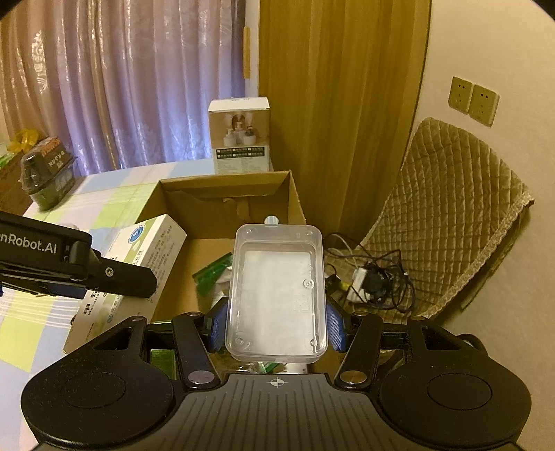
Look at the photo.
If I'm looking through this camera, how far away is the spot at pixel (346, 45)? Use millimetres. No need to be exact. 531
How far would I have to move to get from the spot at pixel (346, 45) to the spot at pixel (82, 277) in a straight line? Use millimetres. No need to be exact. 746
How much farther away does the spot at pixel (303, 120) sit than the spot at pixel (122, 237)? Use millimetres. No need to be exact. 487
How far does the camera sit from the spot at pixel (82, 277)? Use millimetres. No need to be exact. 82
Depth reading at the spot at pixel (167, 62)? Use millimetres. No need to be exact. 1107
